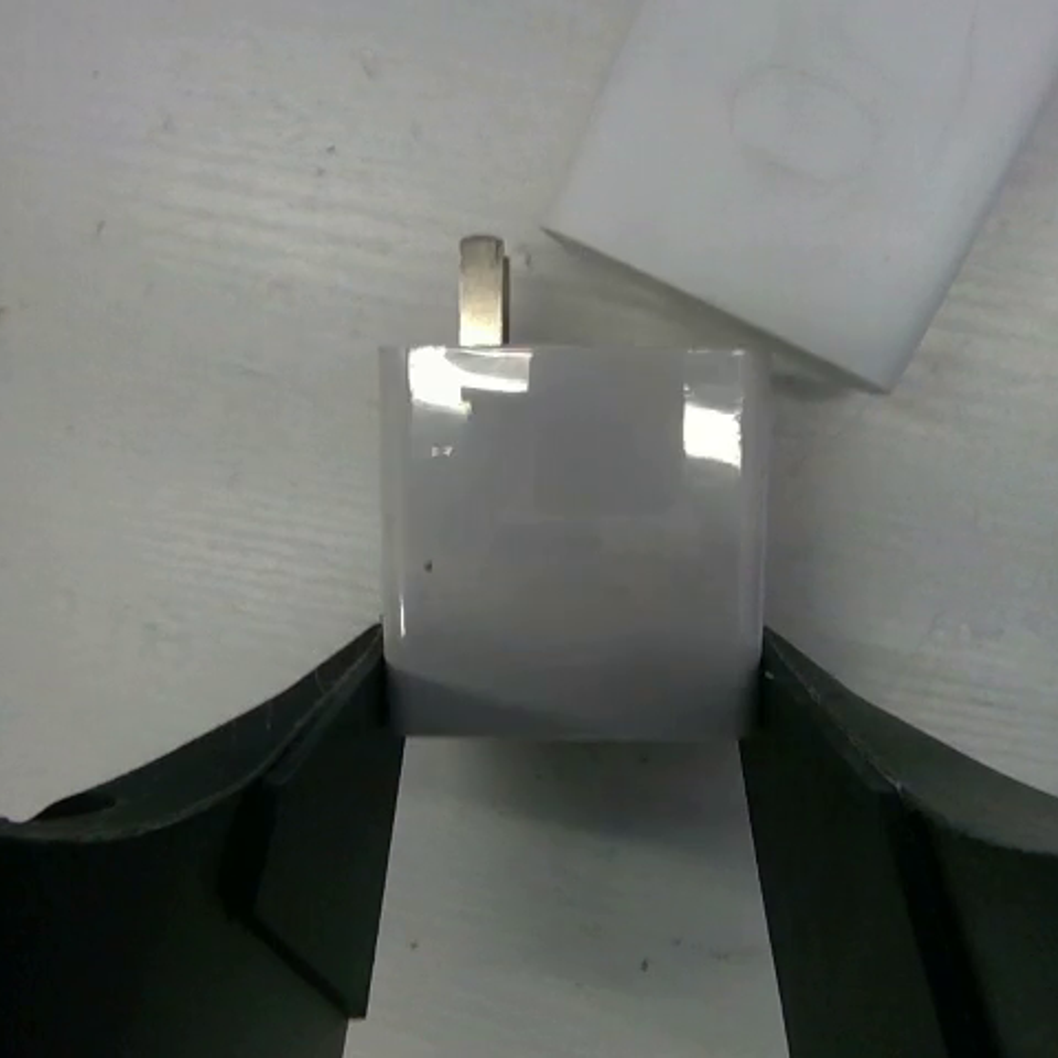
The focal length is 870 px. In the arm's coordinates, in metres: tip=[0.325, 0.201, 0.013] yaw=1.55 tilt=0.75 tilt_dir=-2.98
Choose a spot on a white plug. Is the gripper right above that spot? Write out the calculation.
White plug: pixel (571, 541)
Going straight down, the gripper lands at: (574, 647)
Error right in the image ≈ 0.004 m
Error up in the image ≈ 0.022 m
Image right, in the arm's axes = (cos(yaw), sin(yaw)) = (cos(1.55), sin(1.55)) = (0.021, 1.000)
Image up, in the arm's axes = (-sin(yaw), cos(yaw)) = (-1.000, 0.021)
Move = error right × image right + error up × image up = 0.004 × (0.021, 1.000) + 0.022 × (-1.000, 0.021) = (-0.022, 0.004) m
Goal = tip + move = (0.325, 0.201) + (-0.022, 0.004) = (0.303, 0.205) m
Length of the move = √((-0.022)² + 0.004²) = 0.022 m
Lined up (within 0.02 m)? 0.022 ≥ 0.02, so no
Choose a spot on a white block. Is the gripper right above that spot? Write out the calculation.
White block: pixel (818, 155)
Going straight down, the gripper lands at: (574, 647)
Error right in the image ≈ 0.036 m
Error up in the image ≈ 0.072 m
Image right, in the arm's axes = (cos(yaw), sin(yaw)) = (cos(1.55), sin(1.55)) = (0.021, 1.000)
Image up, in the arm's axes = (-sin(yaw), cos(yaw)) = (-1.000, 0.021)
Move = error right × image right + error up × image up = 0.036 × (0.021, 1.000) + 0.072 × (-1.000, 0.021) = (-0.071, 0.038) m
Goal = tip + move = (0.325, 0.201) + (-0.071, 0.038) = (0.254, 0.239) m
Length of the move = √((-0.071)² + 0.038²) = 0.081 m
Lined up (within 0.02 m)? 0.081 ≥ 0.02, so no
